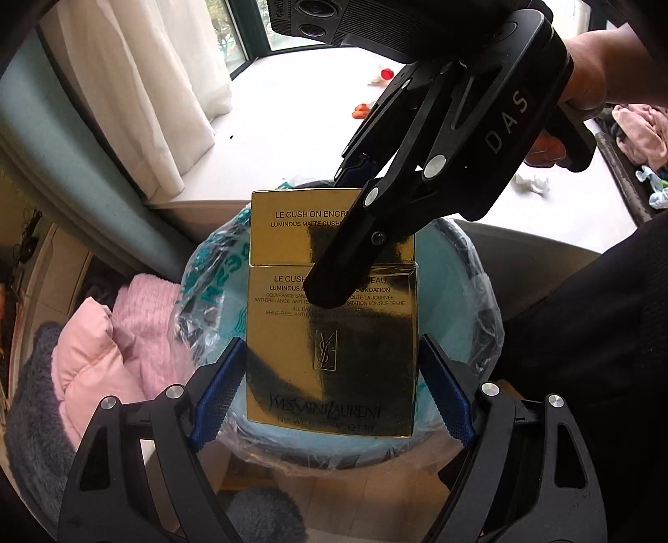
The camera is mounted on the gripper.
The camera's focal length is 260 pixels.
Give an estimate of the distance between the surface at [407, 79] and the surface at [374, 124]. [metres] 0.032
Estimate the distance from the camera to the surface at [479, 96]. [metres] 0.045
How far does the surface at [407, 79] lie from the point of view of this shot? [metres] 0.101
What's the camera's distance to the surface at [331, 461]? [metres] 0.134
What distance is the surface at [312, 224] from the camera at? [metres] 0.114
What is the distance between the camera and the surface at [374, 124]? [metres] 0.115
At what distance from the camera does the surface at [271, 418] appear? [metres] 0.099
